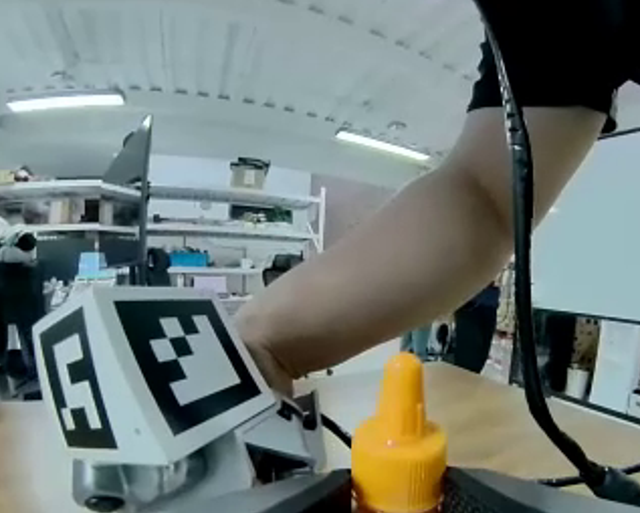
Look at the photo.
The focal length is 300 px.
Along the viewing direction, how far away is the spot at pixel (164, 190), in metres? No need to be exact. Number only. 3.23
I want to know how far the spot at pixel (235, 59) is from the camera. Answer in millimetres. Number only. 2770
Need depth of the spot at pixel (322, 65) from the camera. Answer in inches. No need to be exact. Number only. 111
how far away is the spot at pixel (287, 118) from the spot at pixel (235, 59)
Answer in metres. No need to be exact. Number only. 1.06
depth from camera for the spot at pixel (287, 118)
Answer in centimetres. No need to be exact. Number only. 373
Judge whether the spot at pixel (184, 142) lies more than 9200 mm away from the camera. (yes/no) No.
